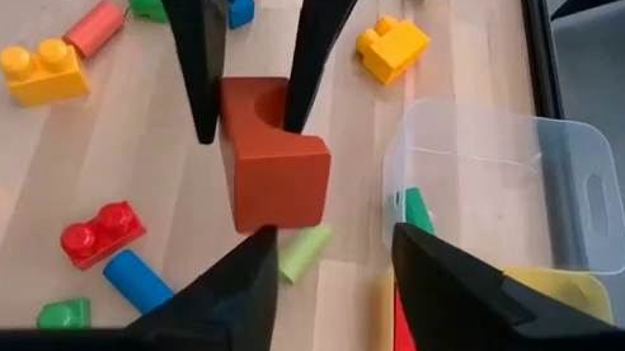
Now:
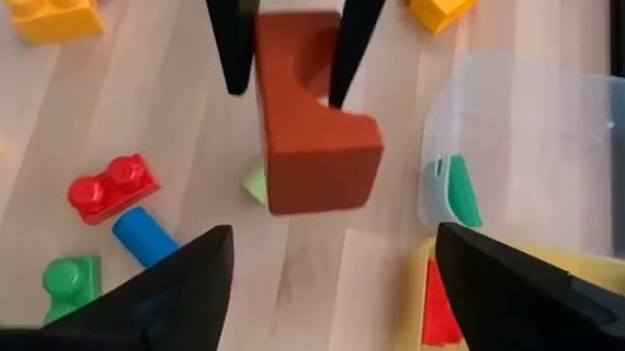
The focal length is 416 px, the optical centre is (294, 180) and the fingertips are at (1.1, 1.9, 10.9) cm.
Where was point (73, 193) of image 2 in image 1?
[65, 239]
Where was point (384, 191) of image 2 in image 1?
[352, 222]
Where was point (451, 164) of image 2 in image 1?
[407, 194]
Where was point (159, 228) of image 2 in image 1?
[147, 268]
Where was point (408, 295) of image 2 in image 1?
[379, 317]
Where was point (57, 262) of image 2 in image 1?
[50, 306]
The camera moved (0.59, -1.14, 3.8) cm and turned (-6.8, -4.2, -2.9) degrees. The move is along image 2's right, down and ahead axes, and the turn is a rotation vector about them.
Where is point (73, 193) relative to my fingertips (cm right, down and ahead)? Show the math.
Same point in image 1: (65, 239)
Lens distortion: small
With the camera's turn undone = (65, 239) rotated by (6.8, 4.2, 2.9) degrees = (104, 178)
Shift in x = 104 - 73 = 31 px
Pixels from centre = 104 - 294 = -190 px
Depth = (focal length × move right - pixels from centre × move ahead) / shift = (416 × 0.59 - (-190) × 3.8) / 31 = (245.44 - (-722)) / 31 = 967.44 / 31 = 31.2 cm
Right of the camera ≈ -16.8 cm
Down from the camera ≈ 1.0 cm
From the fingertips = (right, down, depth) - fingertips = (-16.8, 1.0, 31.2) - (1.1, 1.9, 10.9) = (-17.9, -0.9, 20.3) cm
If I closed now, would that point be between the fingertips? no
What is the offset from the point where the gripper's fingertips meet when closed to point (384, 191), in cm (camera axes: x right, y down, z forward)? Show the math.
Same point in image 1: (352, 222)
Lens distortion: small, but the point shifts too little to triangulate reliably
Depth ≈ 36.4 cm
Right of the camera = (x - centre x) × depth / focal length = (384 - 294) × 36.4 / 416 = 7.9 cm
Down from the camera = (y - centre y) × depth / focal length = (191 - 180) × 36.4 / 416 = 1.0 cm
From the fingertips = (right, down, depth) - fingertips = (7.9, 1.0, 36.4) - (1.1, 1.9, 10.9) = (6.8, -0.9, 25.5) cm
If I closed now, would that point be between the fingertips? no
